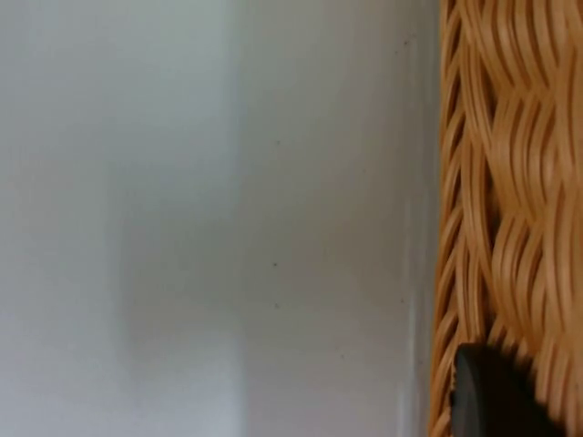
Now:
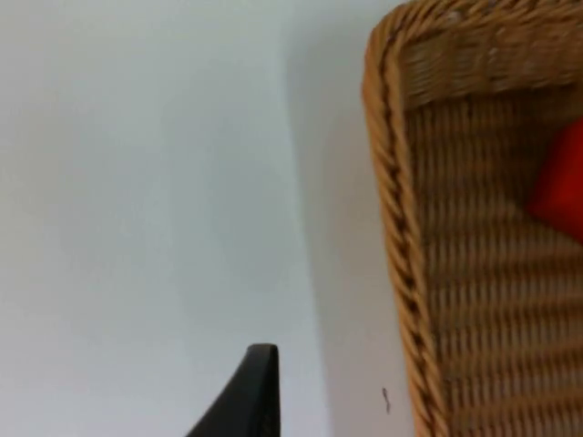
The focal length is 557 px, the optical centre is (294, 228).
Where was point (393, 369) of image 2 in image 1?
[358, 412]
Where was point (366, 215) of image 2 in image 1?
[360, 112]
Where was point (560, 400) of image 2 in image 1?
out of view
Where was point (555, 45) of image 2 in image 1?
out of view
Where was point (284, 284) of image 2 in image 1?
[172, 238]
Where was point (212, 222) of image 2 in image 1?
[4, 64]
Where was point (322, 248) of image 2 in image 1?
[265, 168]
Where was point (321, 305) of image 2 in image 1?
[244, 288]
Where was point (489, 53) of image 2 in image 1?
out of view
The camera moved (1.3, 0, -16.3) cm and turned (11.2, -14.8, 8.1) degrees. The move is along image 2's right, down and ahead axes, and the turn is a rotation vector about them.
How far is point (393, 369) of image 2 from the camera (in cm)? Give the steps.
Match in image 1: (358, 412)
Lens distortion: small
Corrected for the turn = (358, 412) rotated by (-11.2, 14.8, -8.1) degrees = (565, 539)
Shift in x = 565 − 393 = 172 px
Pixels from centre = 565 − 294 = 271 px
Depth = (focal length × move right − pixels from centre × move ahead) ÷ shift = (557 × 1.3 − 271 × (-16.3)) ÷ 172 = (724.1 − (-4417.3)) ÷ 172 = 5141.4 ÷ 172 = 29.9 cm
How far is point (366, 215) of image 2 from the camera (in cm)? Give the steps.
Match in image 1: (360, 112)
Lens distortion: small
Corrected for the turn = (360, 112) rotated by (-11.2, 14.8, -8.1) degrees = (500, 200)
Shift in x = 500 − 366 = 134 px
Pixels from centre = 500 − 294 = 206 px
Depth = (focal length × move right − pixels from centre × move ahead) ÷ shift = (557 × 1.3 − 206 × (-16.3)) ÷ 134 = (724.1 − (-3357.8)) ÷ 134 = 4081.9 ÷ 134 = 30.5 cm
